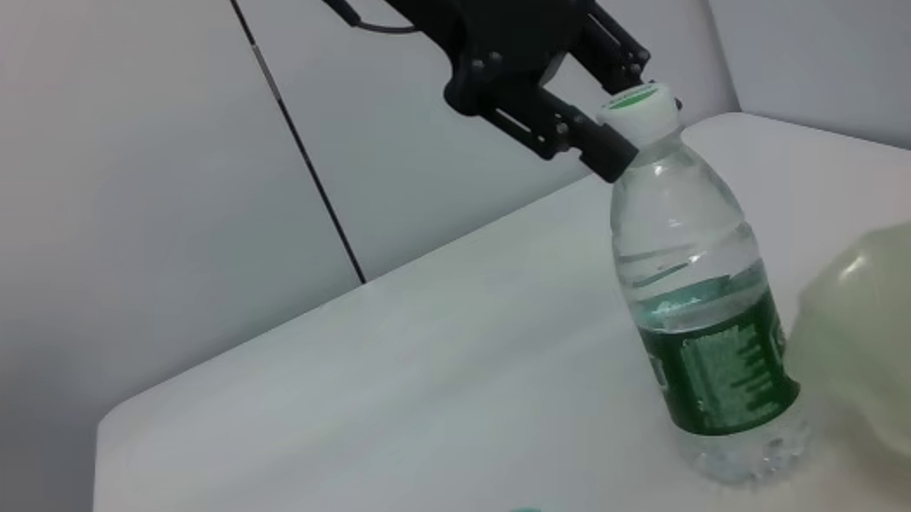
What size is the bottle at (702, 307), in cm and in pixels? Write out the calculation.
Real size ~ 18.0 cm
Opposite edges: (630, 91), (760, 481)
Apparent size = sqrt((760 - 630)**2 + (481 - 91)**2) = 411 px
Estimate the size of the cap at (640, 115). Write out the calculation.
Real size ~ 2.6 cm
Opposite edges: (614, 129), (675, 98)
Apparent size = sqrt((675 - 614)**2 + (129 - 98)**2) = 68 px
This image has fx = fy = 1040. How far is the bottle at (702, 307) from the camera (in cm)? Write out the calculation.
Distance = focal length * real size / apparent size = 1040 * 18.0 / 411 = 45.5 cm
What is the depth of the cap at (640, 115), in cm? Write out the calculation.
Distance = focal length * real size / apparent size = 1040 * 2.6 / 68 = 39.8 cm
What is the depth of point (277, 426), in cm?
68.9
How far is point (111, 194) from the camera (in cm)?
79.5
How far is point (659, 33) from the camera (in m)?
0.88
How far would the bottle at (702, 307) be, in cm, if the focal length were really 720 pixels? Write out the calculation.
Distance = focal length * real size / apparent size = 720 * 18.0 / 411 = 31.5 cm
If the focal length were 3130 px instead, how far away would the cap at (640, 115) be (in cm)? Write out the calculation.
Distance = focal length * real size / apparent size = 3130 * 2.6 / 68 = 119.7 cm
